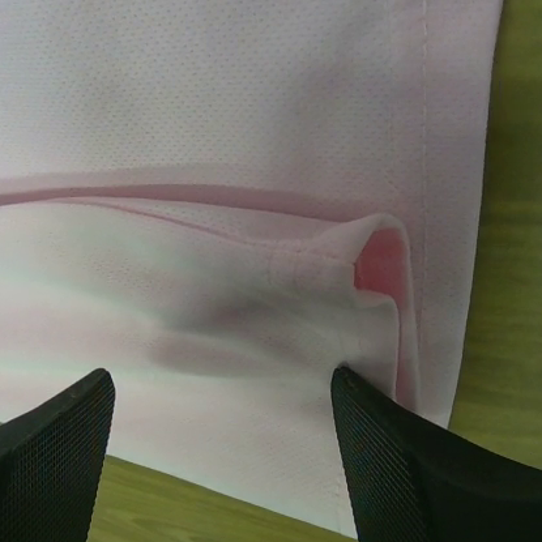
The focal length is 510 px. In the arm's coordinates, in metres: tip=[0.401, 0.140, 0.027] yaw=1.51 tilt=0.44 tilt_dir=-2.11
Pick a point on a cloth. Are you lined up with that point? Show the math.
Cloth: at (209, 197)
Where the gripper would land: (232, 358)
Gap right in the image ≈ -0.007 m
Gap up in the image ≈ 0.051 m
Image right, in the arm's axes = (cos(yaw), sin(yaw)) = (cos(1.51), sin(1.51)) = (0.061, 0.998)
Image up, in the arm's axes = (-sin(yaw), cos(yaw)) = (-0.998, 0.061)
Move = gap right · image right + gap up · image up = -0.007 · (0.061, 0.998) + 0.051 · (-0.998, 0.061) = (-0.051, -0.004) m
Goal = tip + move = (0.401, 0.140) + (-0.051, -0.004) = (0.350, 0.136) m
Length of the move = √((-0.051)² + (-0.004)²) = 0.051 m
Lined up (within 0.02 m)? 0.051 ≥ 0.02, so no
